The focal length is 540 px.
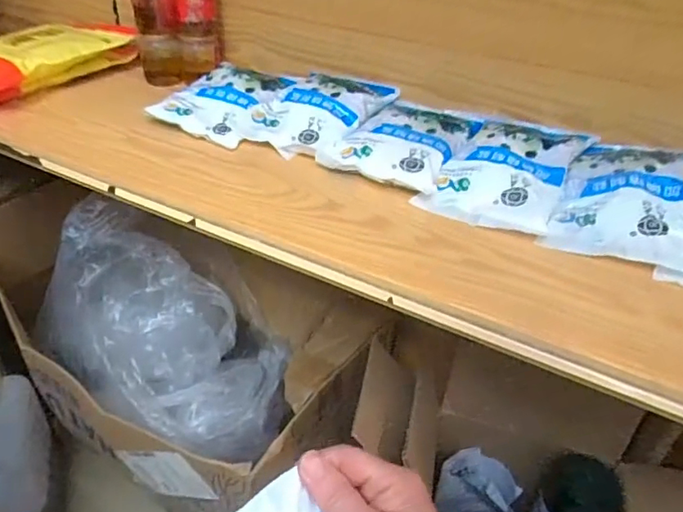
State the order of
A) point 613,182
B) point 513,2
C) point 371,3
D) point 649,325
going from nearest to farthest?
point 649,325
point 613,182
point 513,2
point 371,3

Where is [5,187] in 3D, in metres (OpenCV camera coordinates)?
(-0.545, -0.111, 0.848)

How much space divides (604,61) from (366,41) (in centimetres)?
25.7

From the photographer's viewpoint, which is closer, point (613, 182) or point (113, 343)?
point (613, 182)

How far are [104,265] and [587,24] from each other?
57.8 centimetres

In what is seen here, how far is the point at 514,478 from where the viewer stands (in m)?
0.661

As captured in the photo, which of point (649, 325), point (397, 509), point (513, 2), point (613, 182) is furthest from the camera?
point (513, 2)

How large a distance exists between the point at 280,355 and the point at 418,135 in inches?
12.61

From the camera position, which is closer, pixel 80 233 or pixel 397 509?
pixel 397 509

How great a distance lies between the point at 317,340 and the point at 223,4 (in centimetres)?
43.9

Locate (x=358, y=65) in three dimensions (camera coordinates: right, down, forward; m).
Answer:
(0.020, -0.231, 0.654)

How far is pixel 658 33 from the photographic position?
0.485 m

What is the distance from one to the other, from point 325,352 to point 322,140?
257 millimetres

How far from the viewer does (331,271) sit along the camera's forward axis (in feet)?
1.339

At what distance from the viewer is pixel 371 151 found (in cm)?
51.1

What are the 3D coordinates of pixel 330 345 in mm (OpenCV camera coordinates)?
(-13, 109, 655)

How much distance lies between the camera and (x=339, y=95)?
577mm

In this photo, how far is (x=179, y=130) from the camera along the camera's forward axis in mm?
560

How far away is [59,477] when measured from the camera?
846 millimetres

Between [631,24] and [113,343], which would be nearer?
[631,24]

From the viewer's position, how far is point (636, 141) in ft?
1.769

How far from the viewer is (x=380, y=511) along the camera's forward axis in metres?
0.294

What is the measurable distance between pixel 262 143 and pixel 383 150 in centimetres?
12.7
